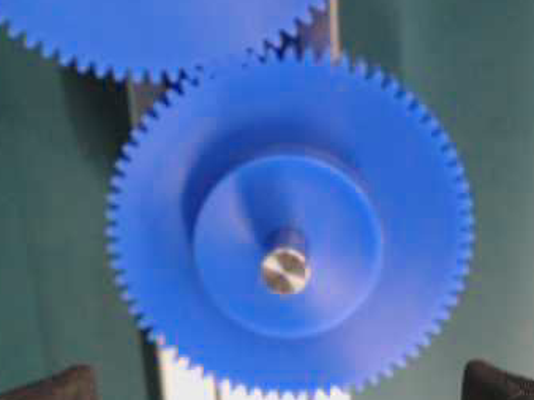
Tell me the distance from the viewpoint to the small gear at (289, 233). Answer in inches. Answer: 10.4 in.
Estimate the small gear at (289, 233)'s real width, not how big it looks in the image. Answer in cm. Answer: 10.1 cm.
